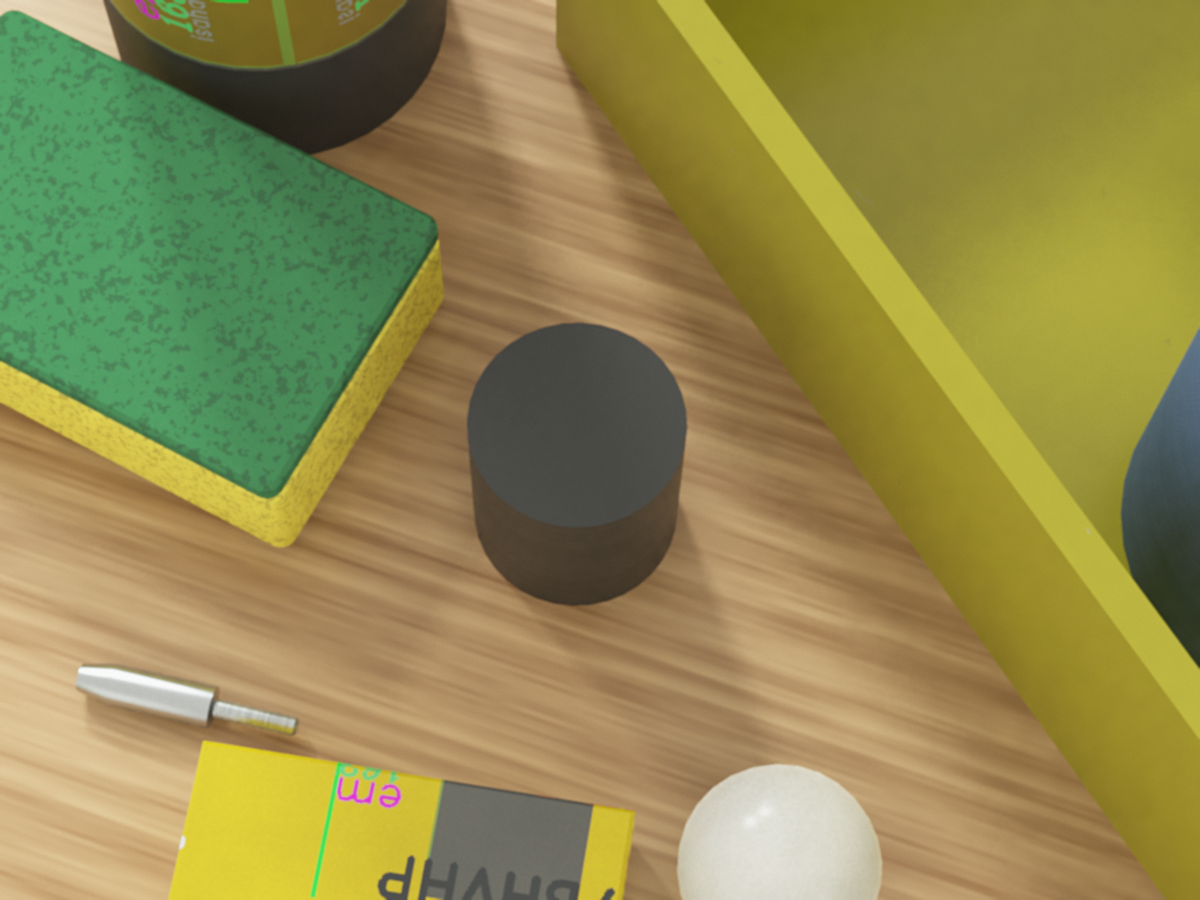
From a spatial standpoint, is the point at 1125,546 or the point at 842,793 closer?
the point at 842,793

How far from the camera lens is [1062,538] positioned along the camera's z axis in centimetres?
51.0

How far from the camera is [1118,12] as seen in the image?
0.633m

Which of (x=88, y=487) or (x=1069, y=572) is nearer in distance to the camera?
(x=1069, y=572)

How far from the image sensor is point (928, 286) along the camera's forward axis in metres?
0.608

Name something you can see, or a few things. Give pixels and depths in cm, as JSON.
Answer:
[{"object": "sponge", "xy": [193, 284], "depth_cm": 56.9}, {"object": "ball", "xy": [779, 840], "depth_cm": 52.5}]

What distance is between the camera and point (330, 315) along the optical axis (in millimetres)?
566

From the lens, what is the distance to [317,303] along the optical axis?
1.862 ft

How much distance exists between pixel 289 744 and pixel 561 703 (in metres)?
0.057

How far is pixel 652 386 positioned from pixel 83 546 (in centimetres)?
13.0

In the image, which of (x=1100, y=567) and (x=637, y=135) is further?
(x=637, y=135)

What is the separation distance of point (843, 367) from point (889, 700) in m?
0.070

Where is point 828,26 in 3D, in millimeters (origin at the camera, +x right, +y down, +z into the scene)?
(52, -96, 631)

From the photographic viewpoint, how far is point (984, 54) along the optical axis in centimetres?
62.8

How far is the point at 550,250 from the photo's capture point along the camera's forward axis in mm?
613

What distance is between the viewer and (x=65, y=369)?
22.10 inches

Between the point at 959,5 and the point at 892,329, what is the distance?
0.133m

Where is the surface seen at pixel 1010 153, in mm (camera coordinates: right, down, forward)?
(91, -66, 620)
